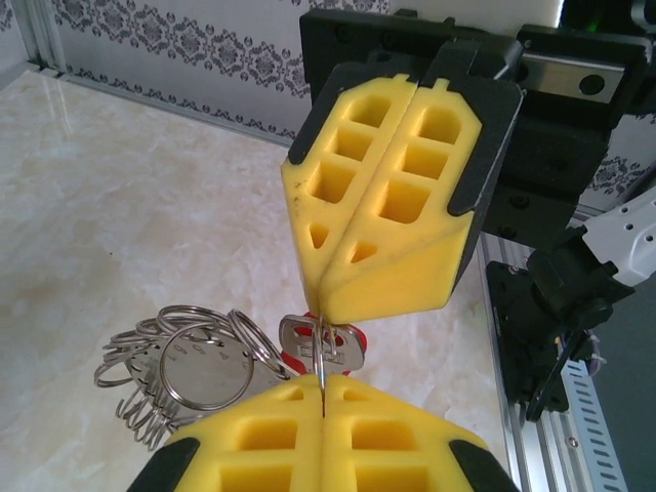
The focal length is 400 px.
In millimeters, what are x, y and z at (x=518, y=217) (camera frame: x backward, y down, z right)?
(-143, -11, 70)

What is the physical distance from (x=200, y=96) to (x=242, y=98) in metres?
0.07

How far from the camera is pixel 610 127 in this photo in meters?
0.12

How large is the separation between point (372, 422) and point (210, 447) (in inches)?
1.11

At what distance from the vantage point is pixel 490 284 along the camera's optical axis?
1.757 feet

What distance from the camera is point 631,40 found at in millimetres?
107

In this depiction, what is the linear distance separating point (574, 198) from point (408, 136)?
69mm

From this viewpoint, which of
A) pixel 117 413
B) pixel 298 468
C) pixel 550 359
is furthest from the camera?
pixel 550 359

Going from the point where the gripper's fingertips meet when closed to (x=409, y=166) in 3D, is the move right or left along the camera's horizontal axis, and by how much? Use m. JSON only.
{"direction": "right", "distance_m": 0.022}

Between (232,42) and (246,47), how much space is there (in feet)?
0.07

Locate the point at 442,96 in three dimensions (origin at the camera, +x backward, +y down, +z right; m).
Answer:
(-0.103, -0.039, 0.031)

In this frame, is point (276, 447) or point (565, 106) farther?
point (565, 106)

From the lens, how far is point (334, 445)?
63mm

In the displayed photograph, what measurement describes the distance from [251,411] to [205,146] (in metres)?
0.56

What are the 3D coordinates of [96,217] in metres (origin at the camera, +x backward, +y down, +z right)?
(-0.458, -0.036, -0.256)

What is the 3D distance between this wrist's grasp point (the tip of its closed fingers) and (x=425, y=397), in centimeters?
35.8

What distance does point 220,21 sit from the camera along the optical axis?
0.59 meters

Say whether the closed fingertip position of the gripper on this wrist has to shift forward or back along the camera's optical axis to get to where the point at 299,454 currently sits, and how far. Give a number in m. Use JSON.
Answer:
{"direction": "back", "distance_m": 0.033}

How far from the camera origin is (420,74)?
110 millimetres

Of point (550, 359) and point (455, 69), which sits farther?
point (550, 359)

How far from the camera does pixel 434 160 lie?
0.10 m

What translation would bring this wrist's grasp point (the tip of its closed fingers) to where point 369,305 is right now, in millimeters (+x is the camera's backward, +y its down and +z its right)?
(-6, -20, 11)

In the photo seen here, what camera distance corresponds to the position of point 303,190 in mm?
102

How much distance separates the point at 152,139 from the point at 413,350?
1.468ft

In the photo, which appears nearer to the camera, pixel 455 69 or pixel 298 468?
pixel 298 468

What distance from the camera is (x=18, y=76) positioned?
589 millimetres

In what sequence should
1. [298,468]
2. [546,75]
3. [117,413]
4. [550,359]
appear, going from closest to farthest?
[298,468] < [546,75] < [117,413] < [550,359]
